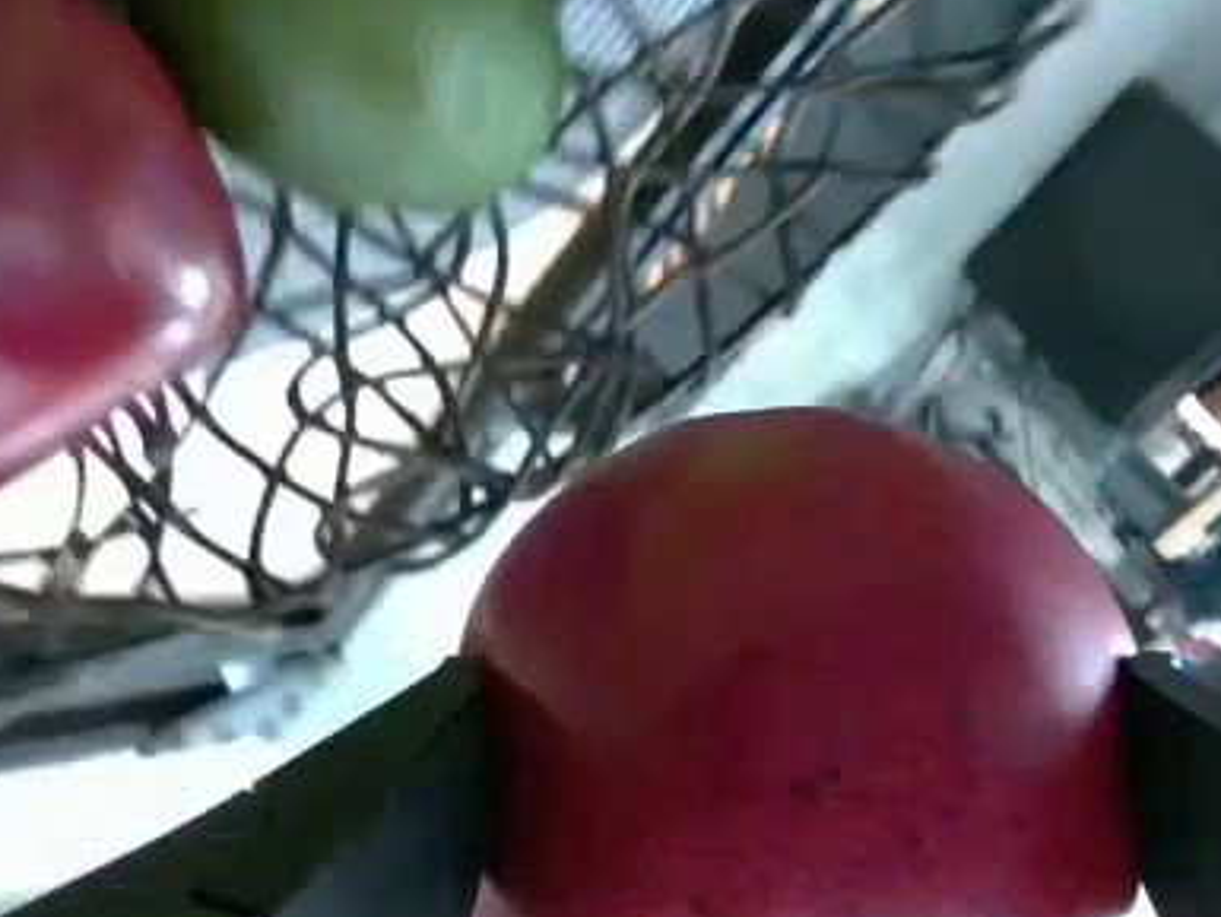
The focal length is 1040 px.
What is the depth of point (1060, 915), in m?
0.089
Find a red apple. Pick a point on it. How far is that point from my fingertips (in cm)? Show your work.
Where the fingertips would meet: at (834, 710), depth: about 10.9 cm
Red apple: at (803, 737), depth: about 8.6 cm
Forward = object depth - fingertip depth = 8.6 - 10.9 = -2.3 cm
Right of the fingertips: about -0.5 cm
Down from the fingertips: about -0.2 cm
Total distance = sqrt(forward^2 + right^2 + down^2) = sqrt((-2.3)^2 + (-0.5)^2 + (-0.2)^2) = 2.4 cm
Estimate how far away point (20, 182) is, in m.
0.143
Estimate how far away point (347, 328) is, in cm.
27.3
